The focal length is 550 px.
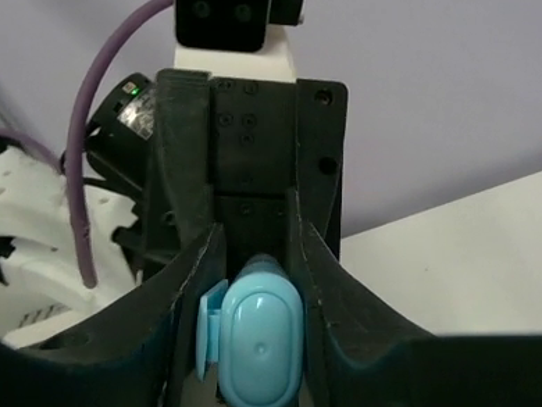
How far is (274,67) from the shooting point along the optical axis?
0.248 meters

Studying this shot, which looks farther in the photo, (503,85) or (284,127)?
(503,85)

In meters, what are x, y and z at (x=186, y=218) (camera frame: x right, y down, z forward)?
(-0.031, 0.005, 0.203)

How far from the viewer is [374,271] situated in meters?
0.665

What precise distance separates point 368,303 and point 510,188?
2.069 feet

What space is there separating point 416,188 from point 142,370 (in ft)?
2.233

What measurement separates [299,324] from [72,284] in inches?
16.35

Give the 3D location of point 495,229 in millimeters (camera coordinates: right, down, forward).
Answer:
(254, 30, 620)

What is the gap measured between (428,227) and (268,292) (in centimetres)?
60.3

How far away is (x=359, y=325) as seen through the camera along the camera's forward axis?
0.266ft

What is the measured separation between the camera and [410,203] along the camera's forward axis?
0.731 meters

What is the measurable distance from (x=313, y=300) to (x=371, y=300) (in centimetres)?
1.0

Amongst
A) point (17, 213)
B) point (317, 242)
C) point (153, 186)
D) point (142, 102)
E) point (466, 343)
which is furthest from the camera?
point (17, 213)

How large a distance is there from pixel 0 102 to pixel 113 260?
1.267 ft

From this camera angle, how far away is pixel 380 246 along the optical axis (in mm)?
690

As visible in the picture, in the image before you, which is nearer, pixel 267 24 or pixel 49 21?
pixel 267 24

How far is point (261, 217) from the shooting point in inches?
8.40

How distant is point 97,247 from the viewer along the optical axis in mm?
396

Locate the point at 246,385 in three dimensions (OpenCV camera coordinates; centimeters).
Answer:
(-0.4, 3.3, 10.2)

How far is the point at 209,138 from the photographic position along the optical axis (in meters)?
0.219

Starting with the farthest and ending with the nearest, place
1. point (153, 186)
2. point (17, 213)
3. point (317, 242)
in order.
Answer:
point (17, 213), point (153, 186), point (317, 242)

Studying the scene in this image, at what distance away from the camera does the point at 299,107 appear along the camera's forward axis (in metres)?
0.226

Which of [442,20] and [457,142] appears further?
[457,142]
